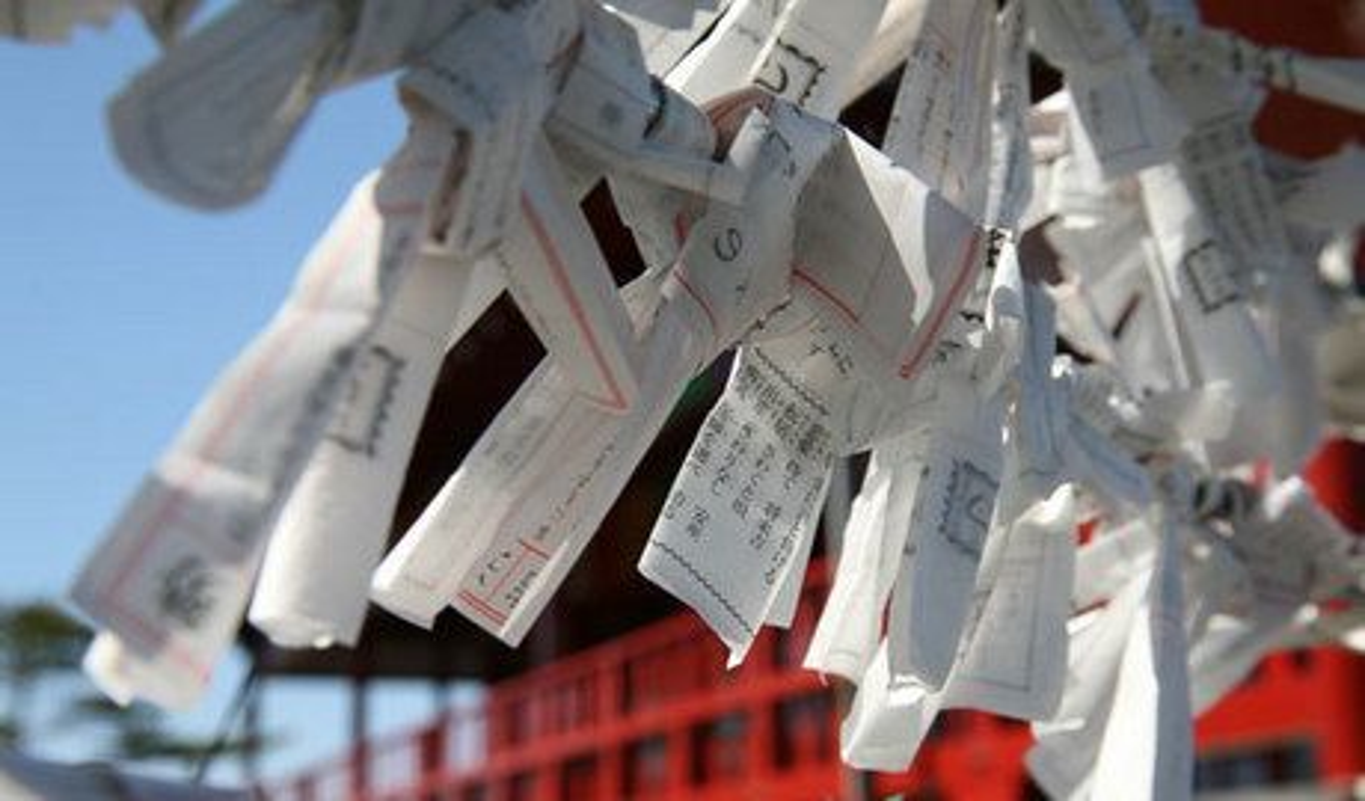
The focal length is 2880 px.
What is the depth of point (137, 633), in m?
0.39
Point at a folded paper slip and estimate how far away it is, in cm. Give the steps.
Position in the image: (256, 434)
Opposite edges: (132, 648), (440, 126)
Span in pixels = sqrt((440 - 132)^2 + (648 - 126)^2) = 606 px
Physical span ≈ 8.5 cm
Distance from the camera = focal length * physical span / span in pixels = 2880 * 8.5 / 606 = 40.4 cm
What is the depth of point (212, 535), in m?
0.40
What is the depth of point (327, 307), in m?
0.42
